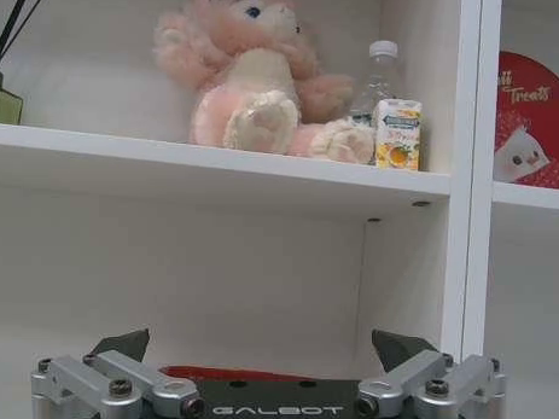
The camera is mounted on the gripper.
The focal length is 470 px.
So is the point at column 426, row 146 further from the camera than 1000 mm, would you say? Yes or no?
no

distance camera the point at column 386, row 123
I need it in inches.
approximately 18.1 in

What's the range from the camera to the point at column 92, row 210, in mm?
approximately 591 mm

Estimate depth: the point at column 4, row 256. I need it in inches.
approximately 22.4 in

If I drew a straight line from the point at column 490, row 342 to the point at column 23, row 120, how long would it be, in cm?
approximately 68.7 cm

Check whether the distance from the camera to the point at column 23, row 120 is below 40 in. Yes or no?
yes

